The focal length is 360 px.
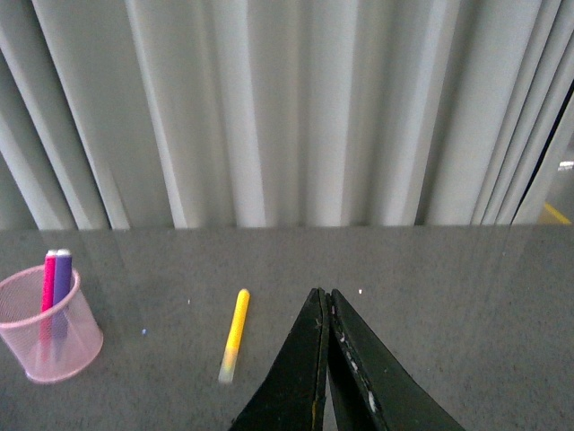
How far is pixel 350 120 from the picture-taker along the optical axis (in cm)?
54.7

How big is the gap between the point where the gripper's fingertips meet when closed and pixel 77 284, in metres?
0.36

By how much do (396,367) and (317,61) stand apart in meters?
0.54

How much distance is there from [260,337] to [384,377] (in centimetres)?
39.1

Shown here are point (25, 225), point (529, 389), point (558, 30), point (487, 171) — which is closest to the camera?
point (529, 389)

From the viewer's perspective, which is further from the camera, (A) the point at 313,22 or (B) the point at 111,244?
(B) the point at 111,244

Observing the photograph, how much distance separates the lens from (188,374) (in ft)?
1.29

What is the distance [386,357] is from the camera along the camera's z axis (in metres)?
0.07

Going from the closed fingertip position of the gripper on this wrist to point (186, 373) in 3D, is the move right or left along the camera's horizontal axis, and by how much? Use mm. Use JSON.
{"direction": "left", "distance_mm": 120}

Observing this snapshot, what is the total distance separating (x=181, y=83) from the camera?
0.54m

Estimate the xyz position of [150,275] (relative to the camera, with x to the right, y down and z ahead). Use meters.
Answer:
(-0.211, 0.085, 0.548)

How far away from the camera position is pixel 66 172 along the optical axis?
58.3 cm

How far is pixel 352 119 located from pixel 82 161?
0.45 meters

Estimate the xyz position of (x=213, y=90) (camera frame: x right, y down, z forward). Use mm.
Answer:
(-119, -207, 570)

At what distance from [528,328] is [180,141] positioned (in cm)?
56.0

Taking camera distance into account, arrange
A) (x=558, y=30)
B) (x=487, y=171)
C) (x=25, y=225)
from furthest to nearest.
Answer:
(x=25, y=225) > (x=487, y=171) > (x=558, y=30)

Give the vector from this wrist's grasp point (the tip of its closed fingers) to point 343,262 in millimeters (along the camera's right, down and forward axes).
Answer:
(80, 45, 464)

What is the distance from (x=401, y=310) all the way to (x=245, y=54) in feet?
1.34

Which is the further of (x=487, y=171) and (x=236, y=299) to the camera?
(x=487, y=171)

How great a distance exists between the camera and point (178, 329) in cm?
45.1

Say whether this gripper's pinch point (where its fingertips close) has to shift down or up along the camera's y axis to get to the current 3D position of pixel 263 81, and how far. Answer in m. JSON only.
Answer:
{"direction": "up", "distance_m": 0.228}

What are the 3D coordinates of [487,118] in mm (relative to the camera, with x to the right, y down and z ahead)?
(296, -150, 524)

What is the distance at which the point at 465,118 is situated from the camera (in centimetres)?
54.4

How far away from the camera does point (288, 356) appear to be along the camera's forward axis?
0.235 feet

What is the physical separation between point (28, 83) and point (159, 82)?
7.04 inches

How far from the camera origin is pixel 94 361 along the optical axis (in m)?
0.41
